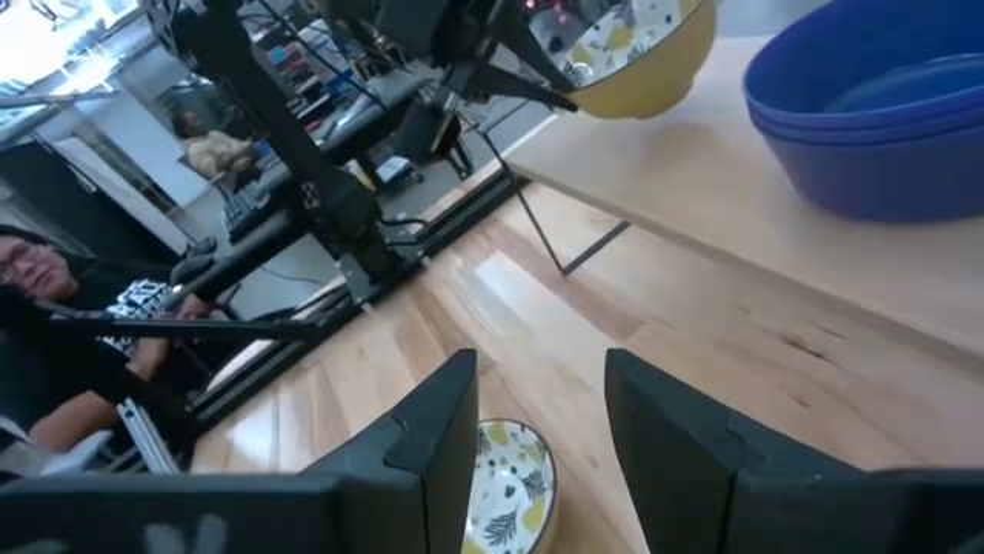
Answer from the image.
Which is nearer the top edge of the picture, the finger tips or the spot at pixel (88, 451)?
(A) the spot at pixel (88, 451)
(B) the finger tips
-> B
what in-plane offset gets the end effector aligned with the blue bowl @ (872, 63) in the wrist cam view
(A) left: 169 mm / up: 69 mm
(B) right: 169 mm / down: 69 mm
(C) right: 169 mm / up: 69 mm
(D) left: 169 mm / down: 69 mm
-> C
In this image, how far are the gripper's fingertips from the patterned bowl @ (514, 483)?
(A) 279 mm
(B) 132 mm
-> A
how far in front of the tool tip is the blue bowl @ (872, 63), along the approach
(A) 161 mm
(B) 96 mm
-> A
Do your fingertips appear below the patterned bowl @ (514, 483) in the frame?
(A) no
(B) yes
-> A
